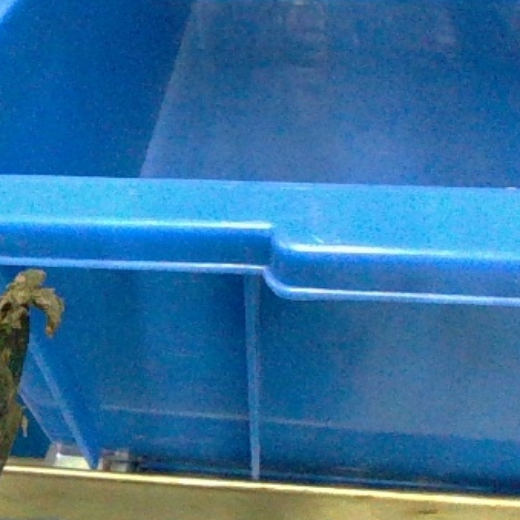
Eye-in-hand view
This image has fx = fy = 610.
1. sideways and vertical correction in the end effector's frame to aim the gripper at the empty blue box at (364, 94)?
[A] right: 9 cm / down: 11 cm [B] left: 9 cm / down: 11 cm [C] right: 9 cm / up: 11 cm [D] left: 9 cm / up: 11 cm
A
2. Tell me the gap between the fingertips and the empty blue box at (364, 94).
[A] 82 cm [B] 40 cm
B
